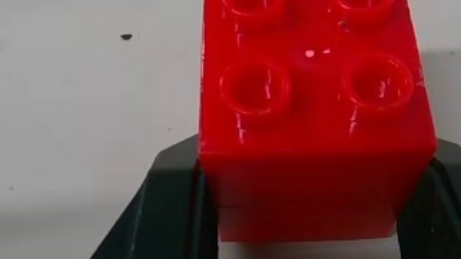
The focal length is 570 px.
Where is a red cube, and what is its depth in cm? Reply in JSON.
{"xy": [319, 136], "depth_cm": 7.4}
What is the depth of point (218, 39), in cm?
8.2
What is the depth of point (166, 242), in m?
0.065
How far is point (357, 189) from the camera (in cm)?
8.1
